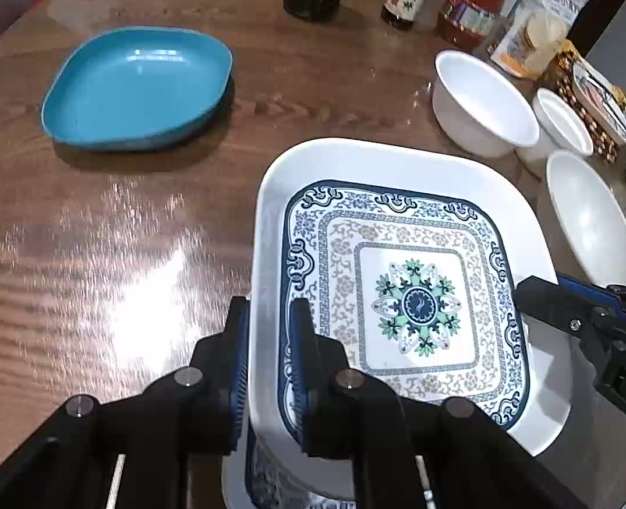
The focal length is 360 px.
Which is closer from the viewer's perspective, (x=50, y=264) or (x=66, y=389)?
(x=66, y=389)

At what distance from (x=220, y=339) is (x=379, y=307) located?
0.07m

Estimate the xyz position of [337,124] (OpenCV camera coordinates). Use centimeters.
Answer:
(2.0, -9.9, 26.3)

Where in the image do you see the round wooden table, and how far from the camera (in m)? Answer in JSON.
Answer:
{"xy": [53, 280], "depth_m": 0.159}

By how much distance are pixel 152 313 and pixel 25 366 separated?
8.0cm

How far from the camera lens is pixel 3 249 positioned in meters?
0.15

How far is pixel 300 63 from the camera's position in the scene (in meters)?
0.29

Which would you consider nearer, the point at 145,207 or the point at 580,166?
the point at 145,207

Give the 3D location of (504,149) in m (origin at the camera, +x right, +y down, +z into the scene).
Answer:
(0.164, -0.083, 0.261)

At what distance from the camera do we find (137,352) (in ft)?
0.53

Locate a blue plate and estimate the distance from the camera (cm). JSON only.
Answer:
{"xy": [140, 88], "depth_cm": 22.3}

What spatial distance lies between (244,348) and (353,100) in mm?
248

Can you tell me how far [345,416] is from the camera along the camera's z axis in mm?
77

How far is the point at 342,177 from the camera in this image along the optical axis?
0.16m

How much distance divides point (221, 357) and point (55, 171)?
188 millimetres

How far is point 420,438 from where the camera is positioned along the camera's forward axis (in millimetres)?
74

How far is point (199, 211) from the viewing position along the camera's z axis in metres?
0.20

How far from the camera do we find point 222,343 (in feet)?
0.31
